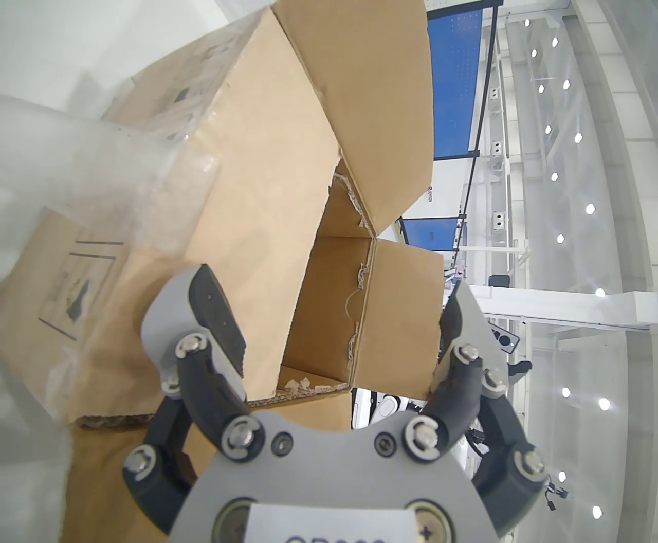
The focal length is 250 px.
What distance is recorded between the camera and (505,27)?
529.1 cm

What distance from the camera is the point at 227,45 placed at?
13.6 cm

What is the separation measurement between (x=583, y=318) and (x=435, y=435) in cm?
667.5

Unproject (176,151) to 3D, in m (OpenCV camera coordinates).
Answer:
(-0.068, -0.050, 0.100)

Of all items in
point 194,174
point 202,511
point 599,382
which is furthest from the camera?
point 599,382

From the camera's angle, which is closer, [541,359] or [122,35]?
[122,35]

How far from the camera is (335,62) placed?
18.6 centimetres

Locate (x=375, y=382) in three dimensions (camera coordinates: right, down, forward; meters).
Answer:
(0.053, 0.152, 0.333)

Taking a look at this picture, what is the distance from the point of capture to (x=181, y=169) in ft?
0.338

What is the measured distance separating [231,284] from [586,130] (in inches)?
289.29

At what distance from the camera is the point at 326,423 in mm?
238

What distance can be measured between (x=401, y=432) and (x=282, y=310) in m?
0.131

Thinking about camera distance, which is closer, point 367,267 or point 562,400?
point 367,267

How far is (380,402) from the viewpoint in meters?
2.252

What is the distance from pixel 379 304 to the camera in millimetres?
368

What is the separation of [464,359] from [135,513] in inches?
5.36

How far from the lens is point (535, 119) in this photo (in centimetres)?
539.7
